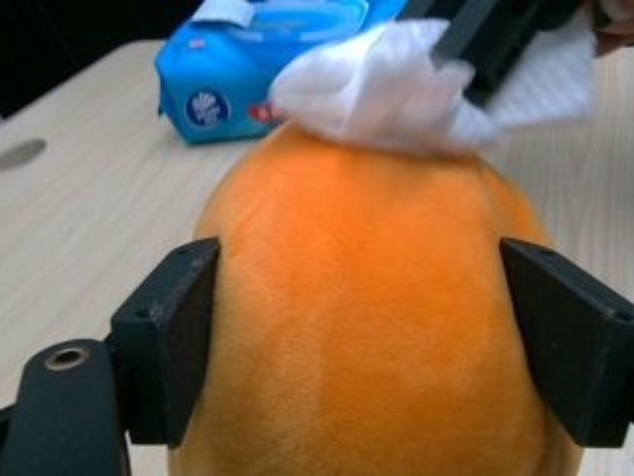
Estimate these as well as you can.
Is point (589, 336) in excess of 0.04 metres from the lens? Return a boolean.
true
Is point (389, 135) in excess of 0.04 metres from the lens? Return a boolean.
true
Is point (337, 304) in excess of 0.12 metres from the lens? Return a boolean.
false
Is point (514, 211) in excess of 0.072 metres from the lens? Return a boolean.
true
Is point (468, 296) in excess of 0.05 metres from the lens? Return a boolean.
true
Is point (209, 413) in excess of 0.12 metres from the lens? Return a boolean.
false
